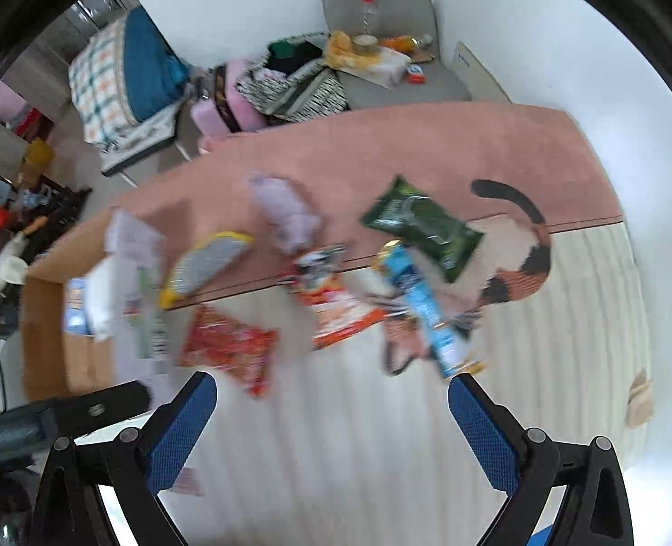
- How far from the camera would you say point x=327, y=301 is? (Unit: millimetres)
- It's about 314 mm away.
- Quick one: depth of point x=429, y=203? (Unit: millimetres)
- The depth is 284 mm.
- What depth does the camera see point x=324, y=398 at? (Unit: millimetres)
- Its depth is about 291 mm.
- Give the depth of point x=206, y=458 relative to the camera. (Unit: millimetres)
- Looks like 283 mm.
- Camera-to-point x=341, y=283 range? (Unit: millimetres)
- Estimated at 318 mm.
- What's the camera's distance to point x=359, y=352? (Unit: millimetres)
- Depth: 299 mm.
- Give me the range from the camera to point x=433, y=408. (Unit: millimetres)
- 276 mm, roughly.
